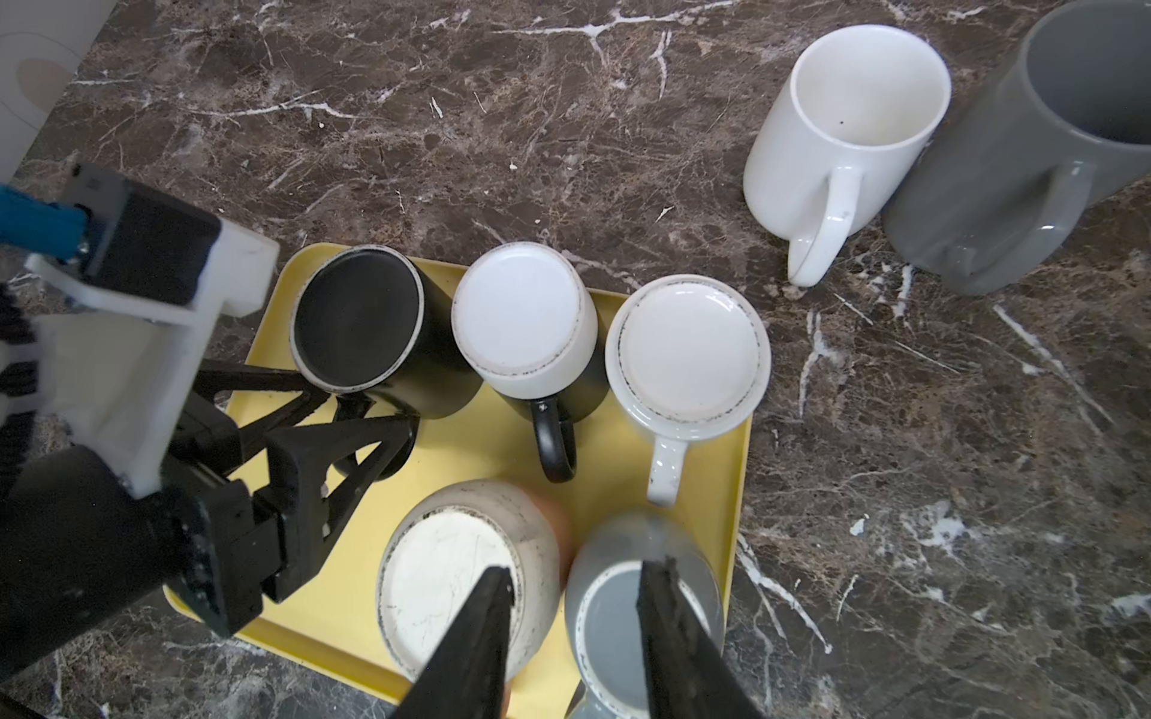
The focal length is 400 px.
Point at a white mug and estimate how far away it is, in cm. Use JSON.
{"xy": [861, 103], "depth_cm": 26.6}
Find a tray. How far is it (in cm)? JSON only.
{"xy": [321, 630], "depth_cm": 27.1}
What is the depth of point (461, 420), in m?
0.294
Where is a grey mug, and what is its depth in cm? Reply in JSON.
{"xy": [1049, 141], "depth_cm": 17.9}
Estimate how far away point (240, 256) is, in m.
0.138
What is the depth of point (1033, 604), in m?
0.223
